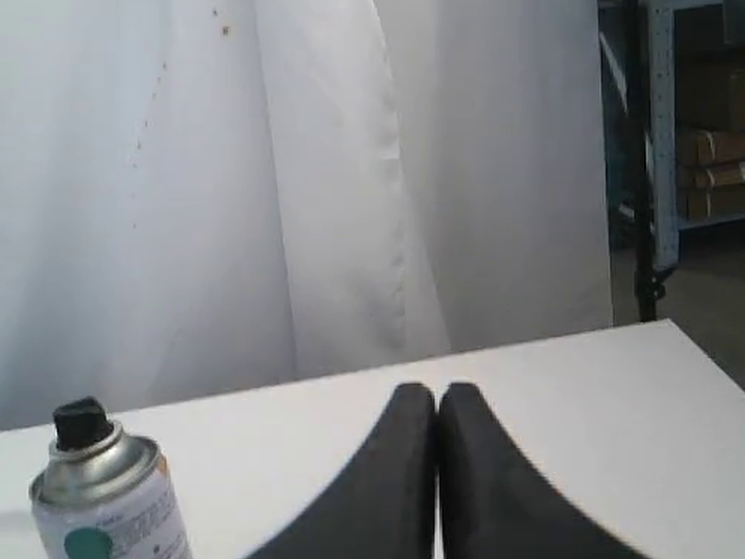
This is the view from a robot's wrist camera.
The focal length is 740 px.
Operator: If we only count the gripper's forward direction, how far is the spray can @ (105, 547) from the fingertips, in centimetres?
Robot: 17.2 cm
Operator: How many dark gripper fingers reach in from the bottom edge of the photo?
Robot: Two
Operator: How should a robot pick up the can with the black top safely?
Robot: Grip it gently around its body, without squeezing hard or pressing on the top.
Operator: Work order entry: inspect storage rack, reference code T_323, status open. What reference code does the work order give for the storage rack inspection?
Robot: The reference code is T_323.
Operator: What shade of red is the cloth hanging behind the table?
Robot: The hanging cloth isn't red; it is white or pale grey.
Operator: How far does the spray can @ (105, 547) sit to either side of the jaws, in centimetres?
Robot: left 14.4 cm
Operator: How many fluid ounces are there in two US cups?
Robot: 16 fluid ounces
